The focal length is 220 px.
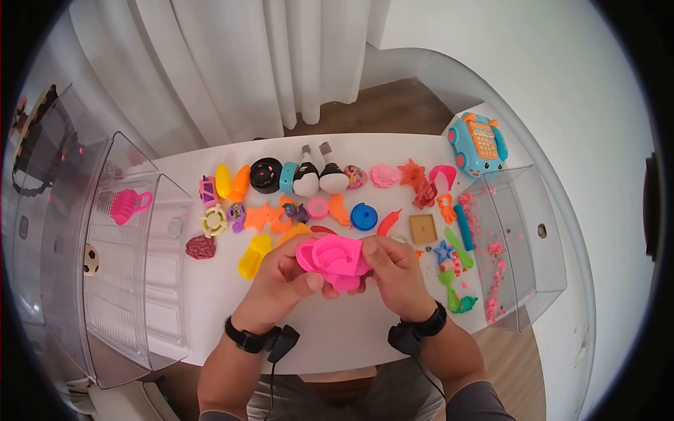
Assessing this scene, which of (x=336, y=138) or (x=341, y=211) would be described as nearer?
(x=341, y=211)

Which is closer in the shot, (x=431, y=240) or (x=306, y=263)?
(x=306, y=263)

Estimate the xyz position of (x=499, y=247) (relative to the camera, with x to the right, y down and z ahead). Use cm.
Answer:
(37.6, 9.0, 36.8)

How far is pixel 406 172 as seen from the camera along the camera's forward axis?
426 mm

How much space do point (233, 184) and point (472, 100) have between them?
1.653 m

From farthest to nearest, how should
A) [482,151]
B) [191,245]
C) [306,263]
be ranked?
[482,151]
[191,245]
[306,263]

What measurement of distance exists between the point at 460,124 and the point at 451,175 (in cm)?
14.5

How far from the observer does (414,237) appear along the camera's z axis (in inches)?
15.22

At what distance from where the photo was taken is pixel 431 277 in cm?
36.6

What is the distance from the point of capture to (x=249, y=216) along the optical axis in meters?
0.382

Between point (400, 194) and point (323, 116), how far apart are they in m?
0.994

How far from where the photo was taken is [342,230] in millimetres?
387

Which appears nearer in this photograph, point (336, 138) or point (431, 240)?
point (431, 240)

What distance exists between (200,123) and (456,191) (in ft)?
2.882

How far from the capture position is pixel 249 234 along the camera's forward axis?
37.1 cm

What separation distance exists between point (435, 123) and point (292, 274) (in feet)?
4.860

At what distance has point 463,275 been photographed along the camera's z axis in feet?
1.202

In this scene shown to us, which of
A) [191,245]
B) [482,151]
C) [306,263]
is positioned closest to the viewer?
[306,263]

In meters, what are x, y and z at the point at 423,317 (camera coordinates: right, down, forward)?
(0.125, 0.149, 0.247)

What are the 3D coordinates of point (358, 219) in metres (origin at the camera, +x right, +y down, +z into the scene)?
(0.049, 0.022, 0.387)

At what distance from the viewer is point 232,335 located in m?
0.241

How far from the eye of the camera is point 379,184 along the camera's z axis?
0.418 meters

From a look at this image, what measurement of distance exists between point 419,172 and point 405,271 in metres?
0.255
